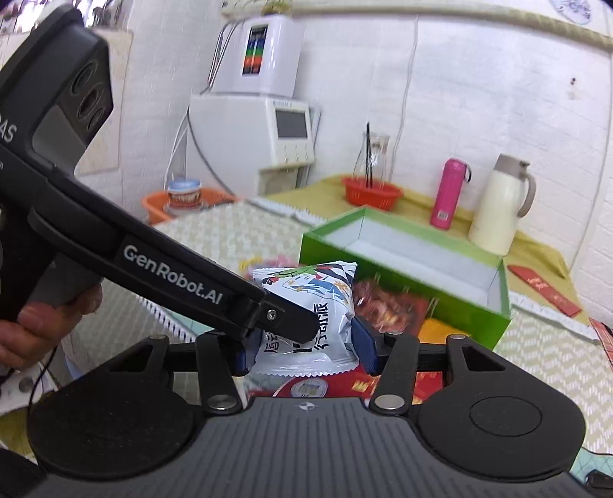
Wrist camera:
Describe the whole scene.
A black gripper, with a person's hand visible at the left edge, is holding a shiny white packet over a table with a patterned covering. More packets in red, brown and yellow lie around a green box with a white interior. Towards the white brick wall at the back are a pink bottle, a white jug, red and orange plastic containers and a white appliance.
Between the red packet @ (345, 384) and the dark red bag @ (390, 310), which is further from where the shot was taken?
The dark red bag.
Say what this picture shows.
A black gripper holds a white packet with coloured printing above a table of other packets, with a green-rimmed box, a pink bottle and a white jug behind.
